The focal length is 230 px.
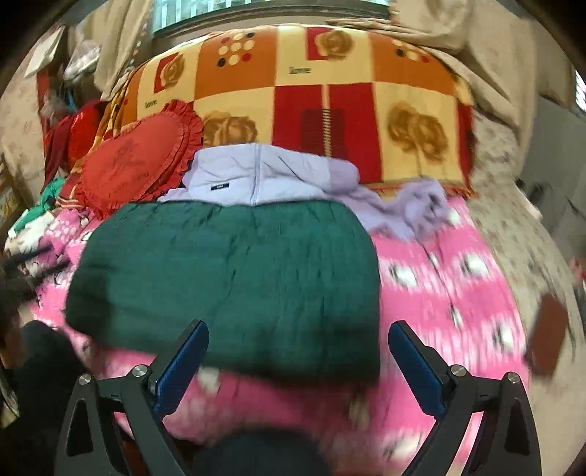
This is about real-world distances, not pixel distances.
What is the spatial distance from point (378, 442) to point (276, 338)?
7.38 inches

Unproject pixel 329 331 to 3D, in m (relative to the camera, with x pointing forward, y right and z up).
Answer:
(0.229, 0.037, -0.078)

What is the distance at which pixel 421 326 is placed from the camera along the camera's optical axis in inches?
11.15

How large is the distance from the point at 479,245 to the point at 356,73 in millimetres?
517

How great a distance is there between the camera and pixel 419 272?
369 millimetres

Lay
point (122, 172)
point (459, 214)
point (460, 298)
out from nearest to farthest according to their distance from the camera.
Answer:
point (460, 298) < point (459, 214) < point (122, 172)

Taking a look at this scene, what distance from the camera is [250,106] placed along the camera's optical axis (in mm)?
507

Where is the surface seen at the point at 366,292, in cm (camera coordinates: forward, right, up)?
(25.0, 8.3, -4.0)

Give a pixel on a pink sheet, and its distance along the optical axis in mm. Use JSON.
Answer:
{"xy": [449, 279], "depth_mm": 350}

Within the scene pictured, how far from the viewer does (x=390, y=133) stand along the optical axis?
47.4cm

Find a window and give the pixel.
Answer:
(234, 6)

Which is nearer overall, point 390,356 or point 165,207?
point 390,356

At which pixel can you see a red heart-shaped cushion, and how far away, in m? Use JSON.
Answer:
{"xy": [138, 159], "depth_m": 0.468}

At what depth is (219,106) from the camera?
0.52 m

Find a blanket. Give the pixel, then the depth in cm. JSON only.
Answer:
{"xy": [330, 73], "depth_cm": 44.6}

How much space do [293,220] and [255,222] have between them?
56 millimetres

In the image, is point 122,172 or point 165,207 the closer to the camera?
point 165,207

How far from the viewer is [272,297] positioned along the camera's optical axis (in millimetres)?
245

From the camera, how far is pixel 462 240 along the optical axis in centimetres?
35.7

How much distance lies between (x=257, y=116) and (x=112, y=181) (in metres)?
0.45

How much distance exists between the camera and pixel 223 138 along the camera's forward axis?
0.54 m
